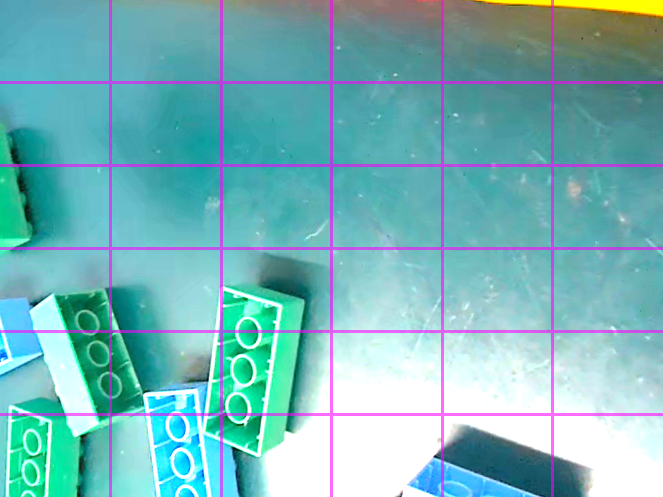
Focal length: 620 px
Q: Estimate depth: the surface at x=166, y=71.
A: 312 mm
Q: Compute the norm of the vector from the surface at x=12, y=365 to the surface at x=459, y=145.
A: 270 mm
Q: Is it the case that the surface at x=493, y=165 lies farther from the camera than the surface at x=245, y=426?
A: No
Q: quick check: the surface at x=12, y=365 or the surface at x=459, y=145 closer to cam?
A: The surface at x=459, y=145
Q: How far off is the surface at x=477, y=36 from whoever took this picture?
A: 239 mm
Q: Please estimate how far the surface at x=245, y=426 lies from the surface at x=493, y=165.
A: 150 mm
